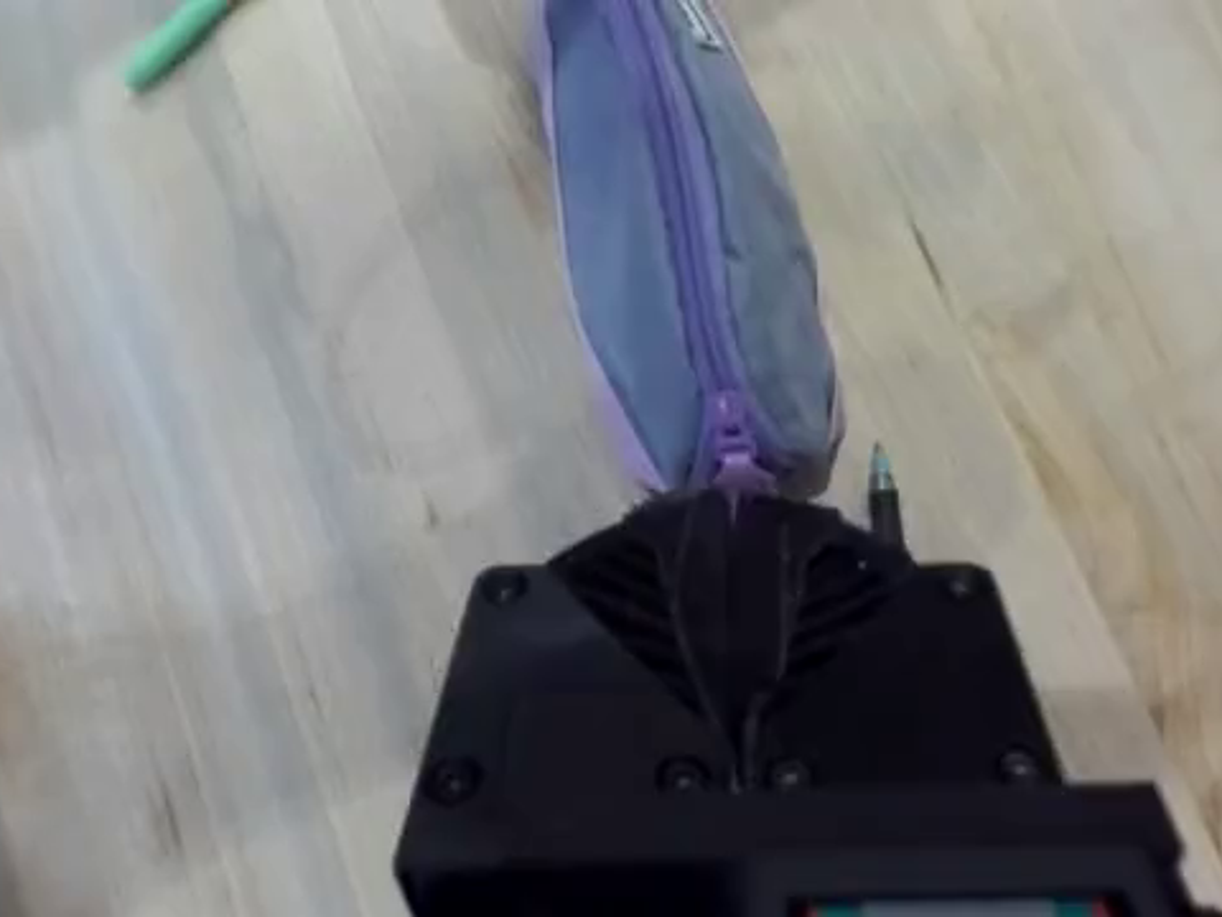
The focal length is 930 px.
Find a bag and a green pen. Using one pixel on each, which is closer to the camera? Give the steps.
Bag: pixel (683, 233), depth ≈ 26.9 cm
Green pen: pixel (164, 49), depth ≈ 37.7 cm
Compare the depths: 26.9 < 37.7
Closer to the camera: bag
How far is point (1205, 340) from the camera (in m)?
0.35
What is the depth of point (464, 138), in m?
0.37
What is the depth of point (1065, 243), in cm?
35.5
